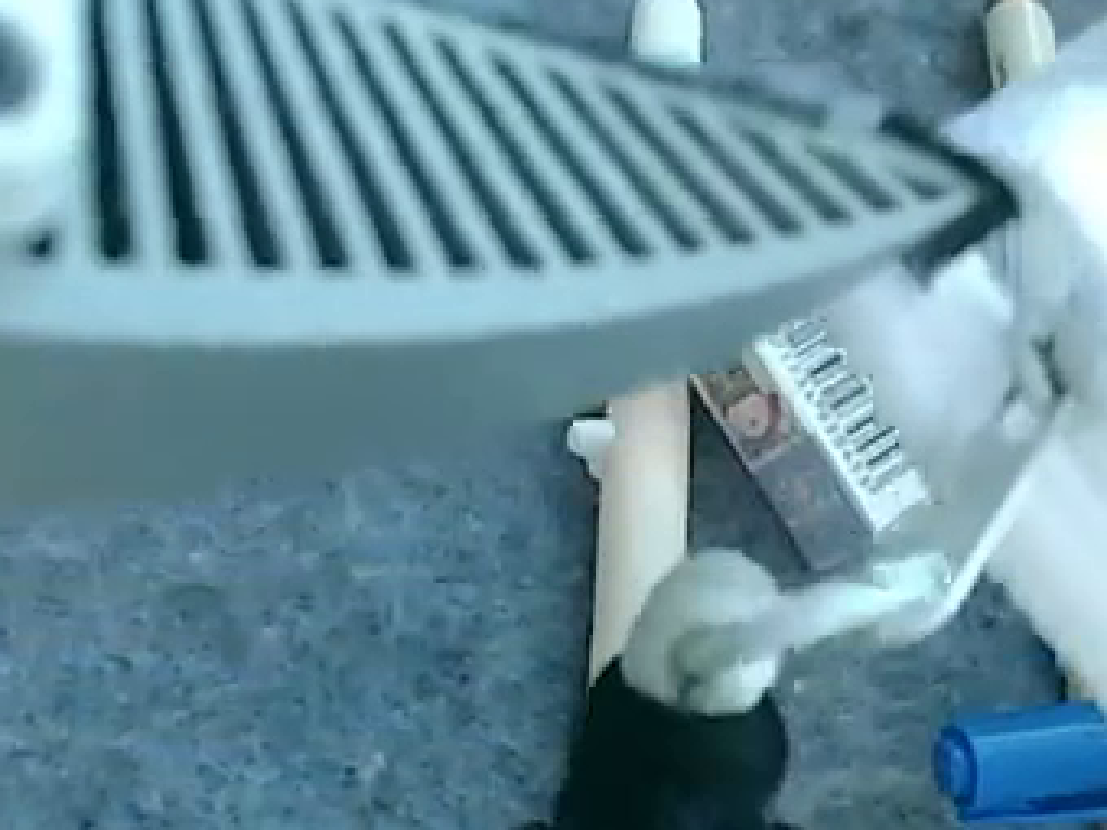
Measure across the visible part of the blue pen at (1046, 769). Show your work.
True span ≈ 1.5 cm
Opposite edges: (1039, 706), (1052, 823)
Span in pixels = √((1052 − 1039)² + (823 − 706)²) = 118 px
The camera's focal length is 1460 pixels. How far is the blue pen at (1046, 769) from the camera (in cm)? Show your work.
Distance = focal length × true span / span in pixels = 1460 × 1.5 / 118 = 18.6 cm
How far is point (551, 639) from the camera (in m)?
0.194
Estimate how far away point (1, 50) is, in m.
0.062
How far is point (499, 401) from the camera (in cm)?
8.0
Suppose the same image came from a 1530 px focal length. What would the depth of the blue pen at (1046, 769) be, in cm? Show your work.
Distance = focal length × true span / span in pixels = 1530 × 1.5 / 118 = 19.4 cm
